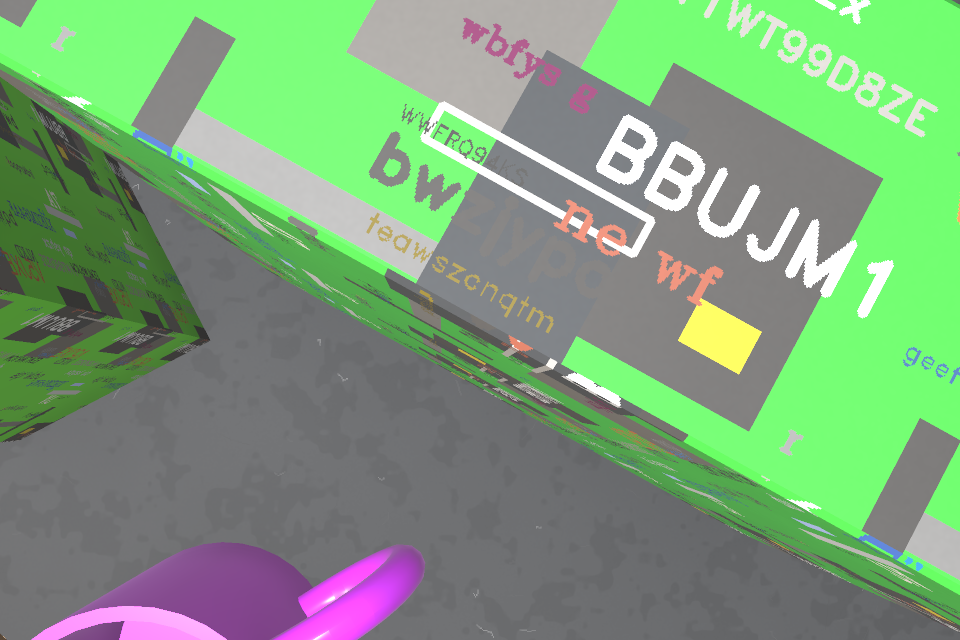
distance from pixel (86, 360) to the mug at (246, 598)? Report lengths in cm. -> Looks like 6.8 centimeters.
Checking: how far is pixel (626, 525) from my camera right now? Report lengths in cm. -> I'd estimate 34.7 centimeters.
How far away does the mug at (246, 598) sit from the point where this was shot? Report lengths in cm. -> Its depth is about 27.8 centimeters.
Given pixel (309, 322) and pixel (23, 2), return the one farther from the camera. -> The farther one is pixel (309, 322).
